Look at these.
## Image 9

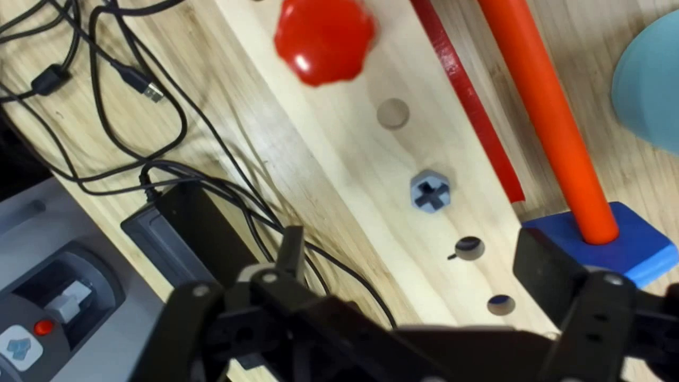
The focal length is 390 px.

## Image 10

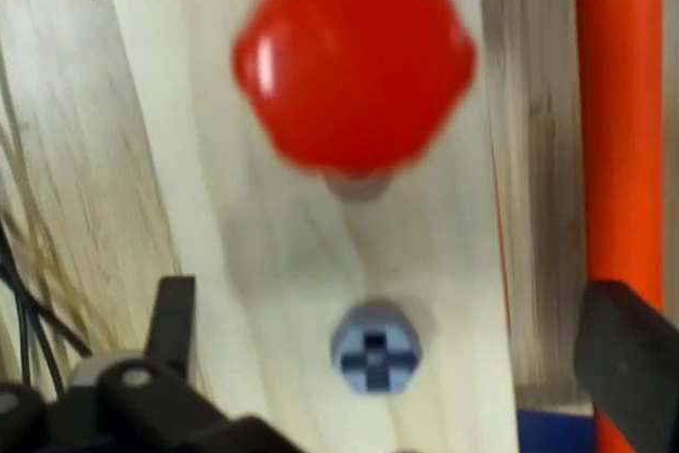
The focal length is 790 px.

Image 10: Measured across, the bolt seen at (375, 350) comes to 1.9 centimetres.
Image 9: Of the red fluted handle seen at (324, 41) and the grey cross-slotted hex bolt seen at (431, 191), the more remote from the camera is the grey cross-slotted hex bolt.
